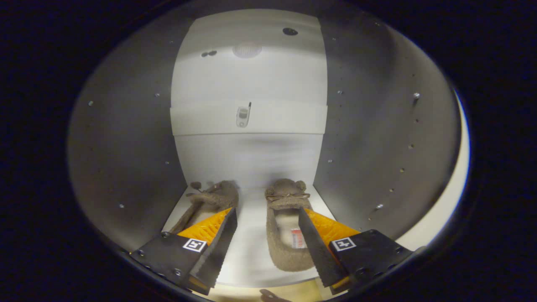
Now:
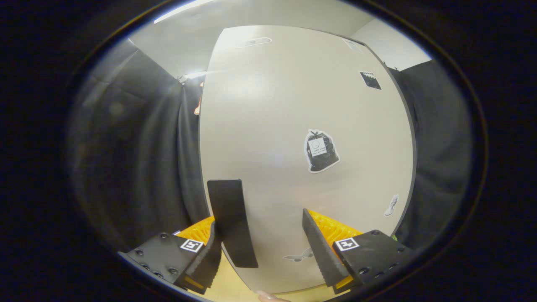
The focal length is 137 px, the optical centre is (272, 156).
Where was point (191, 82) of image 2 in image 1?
out of view
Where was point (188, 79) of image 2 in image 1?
out of view
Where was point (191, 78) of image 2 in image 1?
out of view
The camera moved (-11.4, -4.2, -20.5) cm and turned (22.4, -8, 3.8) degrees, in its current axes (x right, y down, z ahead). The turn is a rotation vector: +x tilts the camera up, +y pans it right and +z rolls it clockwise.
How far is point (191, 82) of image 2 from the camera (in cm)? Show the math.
Match in image 1: out of view, so can't triangulate
Depth by eye ≈ 68.2 cm
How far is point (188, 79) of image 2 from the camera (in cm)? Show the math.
Match in image 1: out of view, so can't triangulate
Depth by eye ≈ 68.8 cm
